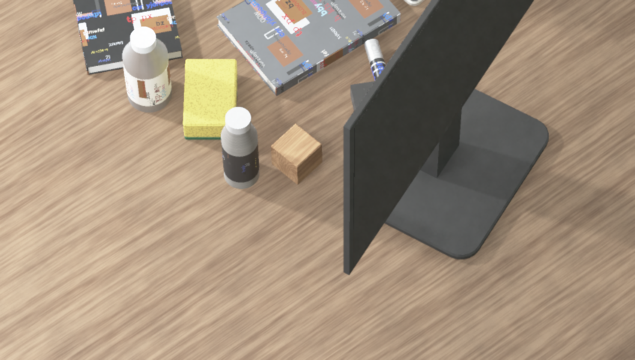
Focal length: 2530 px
[request] distance camera the battery at x=374, y=56
(in meters) Leave out the unit.
[reply] 3.15
[request] Depth to the point at x=316, y=96, please. (in meters) Leave out the unit.
[reply] 3.14
[request] Calculate the distance from the point at x=296, y=128 to the battery at x=374, y=56. (in meters) Leave out the unit.
[reply] 0.16
[request] Please report the distance between the lens and the bottle at x=239, y=149. (in meters) Leave out the unit.
[reply] 3.00
[request] What distance is the monitor at x=438, y=136 from the camera at, in meters? Leave out the unit.
[reply] 2.94
[request] How far off is the point at x=555, y=286 from whoever took this picture, in meters? Leave out the unit.
[reply] 3.00
